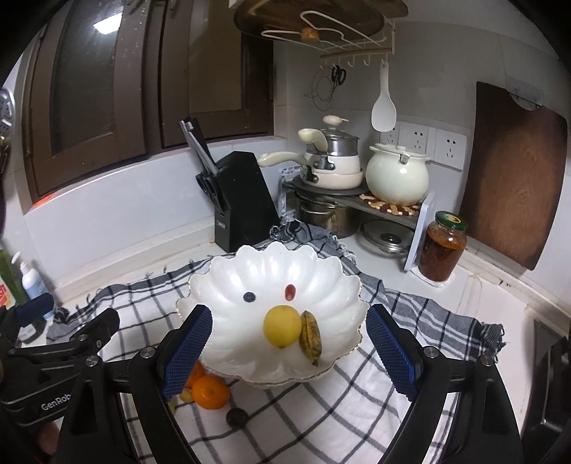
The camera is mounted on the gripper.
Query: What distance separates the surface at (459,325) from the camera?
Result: around 306 millimetres
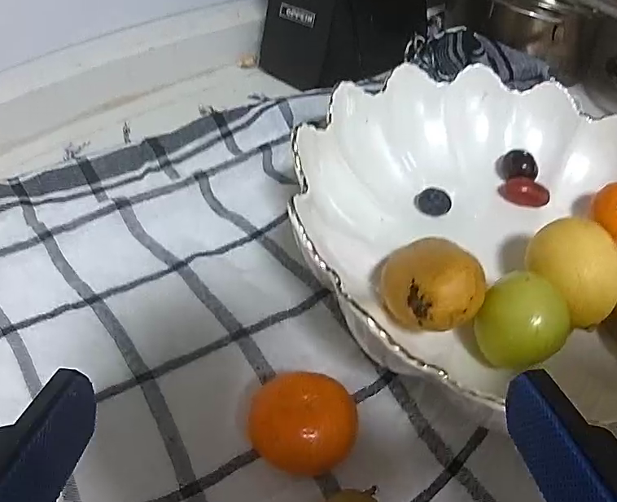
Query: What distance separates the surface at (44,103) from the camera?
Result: around 361 millimetres
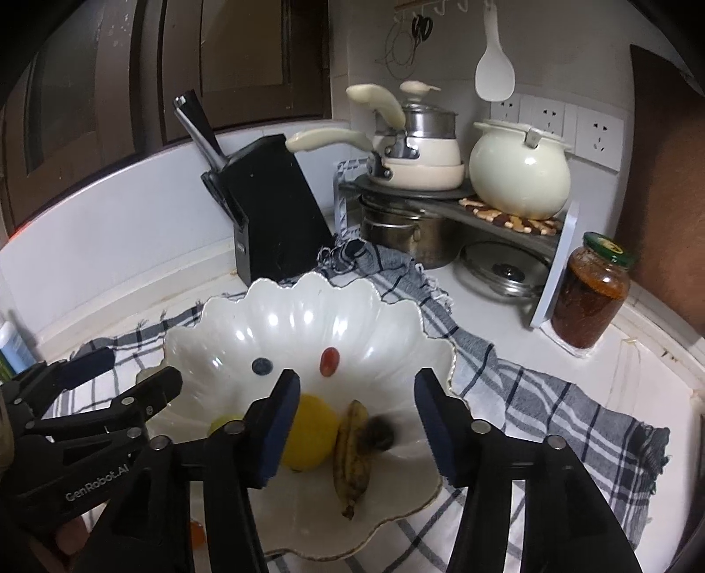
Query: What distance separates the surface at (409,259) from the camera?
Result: around 419 millimetres
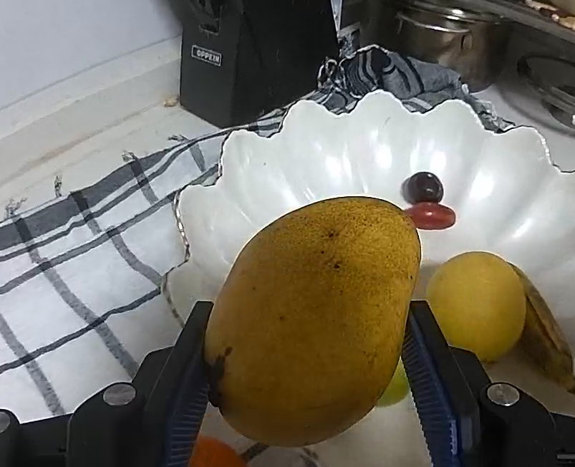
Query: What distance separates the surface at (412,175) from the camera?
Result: around 318 millimetres
